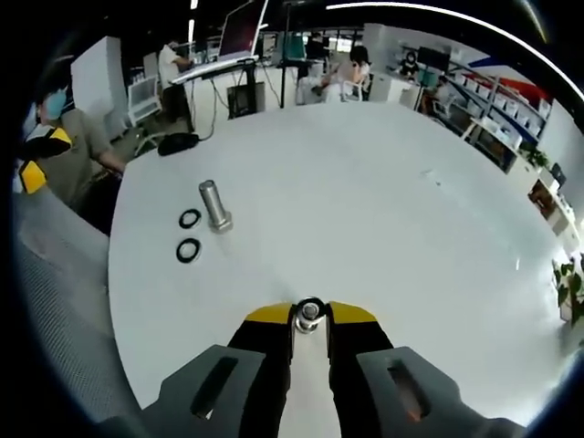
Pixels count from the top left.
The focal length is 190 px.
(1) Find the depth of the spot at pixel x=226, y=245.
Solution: roughly 21.0 centimeters
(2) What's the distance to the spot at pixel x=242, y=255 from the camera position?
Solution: roughly 20.4 centimeters
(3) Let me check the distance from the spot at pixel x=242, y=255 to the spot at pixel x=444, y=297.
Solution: roughly 24.7 centimeters
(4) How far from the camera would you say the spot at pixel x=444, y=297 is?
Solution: roughly 17.3 centimeters
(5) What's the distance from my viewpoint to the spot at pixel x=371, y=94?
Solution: roughly 279.0 centimeters
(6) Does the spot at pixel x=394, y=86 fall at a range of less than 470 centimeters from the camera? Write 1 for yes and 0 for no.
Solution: 1
